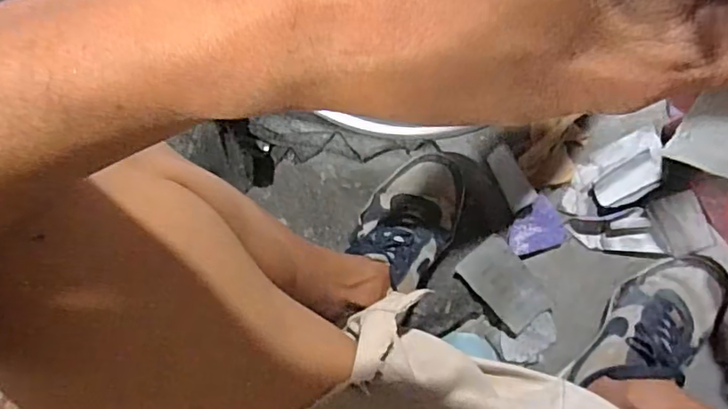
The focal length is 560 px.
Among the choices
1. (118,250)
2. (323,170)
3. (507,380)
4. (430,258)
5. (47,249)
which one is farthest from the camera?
(323,170)

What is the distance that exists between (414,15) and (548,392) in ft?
1.29

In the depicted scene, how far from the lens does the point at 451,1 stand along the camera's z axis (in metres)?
0.10

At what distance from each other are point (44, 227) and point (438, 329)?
1.752 ft

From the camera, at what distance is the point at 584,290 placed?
26.29 inches

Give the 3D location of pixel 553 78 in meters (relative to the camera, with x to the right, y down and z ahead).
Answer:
(0.036, -0.024, 0.107)

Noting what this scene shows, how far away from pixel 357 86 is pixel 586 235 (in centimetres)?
61.4

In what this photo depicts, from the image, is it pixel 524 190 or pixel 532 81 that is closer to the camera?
pixel 532 81

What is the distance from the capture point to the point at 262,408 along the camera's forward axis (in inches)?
11.96

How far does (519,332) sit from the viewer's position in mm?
668

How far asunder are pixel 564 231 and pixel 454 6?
23.98 inches

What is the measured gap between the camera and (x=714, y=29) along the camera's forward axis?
11.3 cm

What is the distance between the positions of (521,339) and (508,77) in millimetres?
616

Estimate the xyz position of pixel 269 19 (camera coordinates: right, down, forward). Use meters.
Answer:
(-0.017, -0.034, 0.102)

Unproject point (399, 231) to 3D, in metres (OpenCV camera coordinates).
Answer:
(0.037, 0.028, 0.584)

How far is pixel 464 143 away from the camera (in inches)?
26.92

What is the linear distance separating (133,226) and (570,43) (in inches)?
7.51

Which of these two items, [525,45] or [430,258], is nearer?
[525,45]

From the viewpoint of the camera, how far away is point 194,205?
0.27m

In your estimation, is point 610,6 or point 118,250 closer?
point 610,6

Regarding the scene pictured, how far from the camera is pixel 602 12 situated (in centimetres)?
9.9

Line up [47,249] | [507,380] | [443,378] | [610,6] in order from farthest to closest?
[507,380] → [443,378] → [47,249] → [610,6]

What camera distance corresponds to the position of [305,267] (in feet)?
1.43
